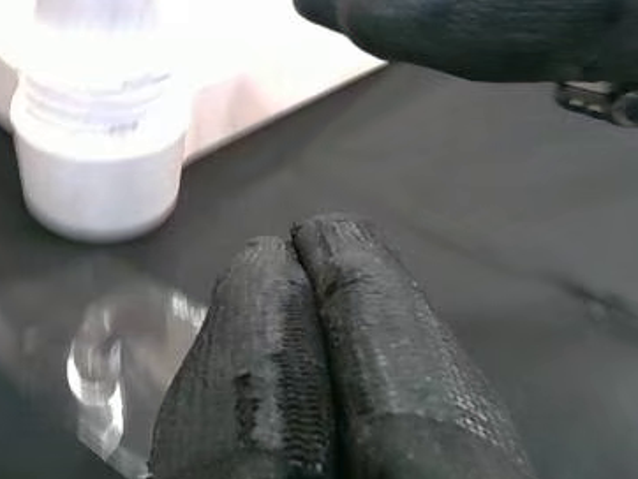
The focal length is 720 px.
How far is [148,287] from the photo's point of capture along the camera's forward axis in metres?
0.21

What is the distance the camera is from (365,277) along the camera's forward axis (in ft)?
0.26

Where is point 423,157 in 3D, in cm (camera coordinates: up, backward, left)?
(3.3, -29.3, -4.2)

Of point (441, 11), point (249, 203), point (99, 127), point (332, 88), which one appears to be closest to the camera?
point (441, 11)

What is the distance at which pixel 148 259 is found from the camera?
0.21 meters

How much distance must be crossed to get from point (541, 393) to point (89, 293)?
5.06 inches

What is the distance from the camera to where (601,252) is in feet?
0.87

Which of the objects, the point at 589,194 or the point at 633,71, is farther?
the point at 589,194

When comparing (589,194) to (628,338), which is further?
(589,194)

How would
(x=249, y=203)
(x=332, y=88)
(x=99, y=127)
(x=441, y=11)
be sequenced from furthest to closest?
(x=332, y=88), (x=249, y=203), (x=99, y=127), (x=441, y=11)

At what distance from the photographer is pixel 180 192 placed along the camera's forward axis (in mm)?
245

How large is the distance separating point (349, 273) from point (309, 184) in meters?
0.19

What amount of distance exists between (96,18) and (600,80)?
12.8 cm

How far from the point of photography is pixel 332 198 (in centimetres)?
26.0

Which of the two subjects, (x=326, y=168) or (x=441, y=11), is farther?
(x=326, y=168)

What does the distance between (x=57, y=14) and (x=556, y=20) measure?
129 mm

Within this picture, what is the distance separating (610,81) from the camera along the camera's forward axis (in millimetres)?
167

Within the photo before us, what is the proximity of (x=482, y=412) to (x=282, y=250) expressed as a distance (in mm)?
31

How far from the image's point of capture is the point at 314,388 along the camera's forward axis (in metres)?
0.07

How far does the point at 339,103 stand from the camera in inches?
12.33

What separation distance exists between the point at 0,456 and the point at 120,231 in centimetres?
8.1

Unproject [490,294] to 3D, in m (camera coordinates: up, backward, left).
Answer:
(-0.017, -0.236, -0.054)

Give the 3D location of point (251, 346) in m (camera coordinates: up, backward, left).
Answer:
(-0.010, -0.068, 0.006)
